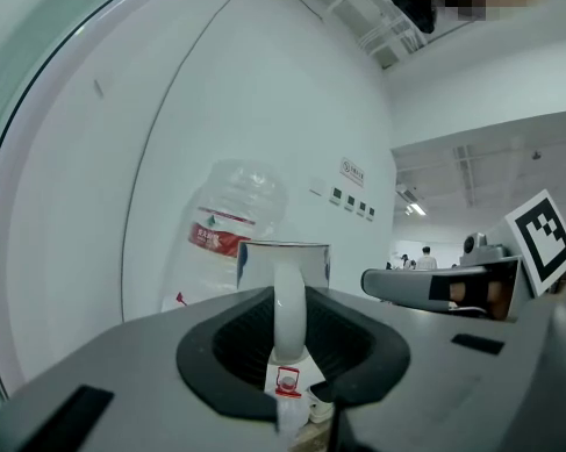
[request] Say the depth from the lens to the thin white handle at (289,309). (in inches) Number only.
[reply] 4.0
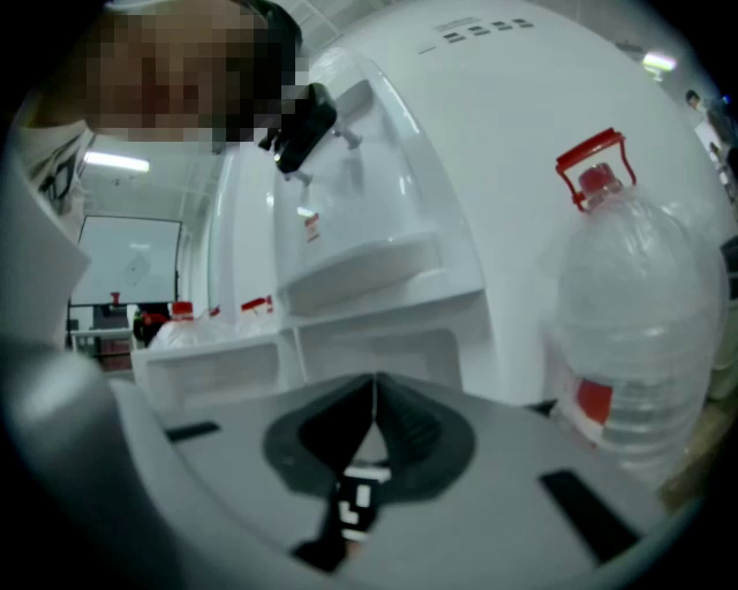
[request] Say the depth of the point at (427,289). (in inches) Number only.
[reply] 5.3
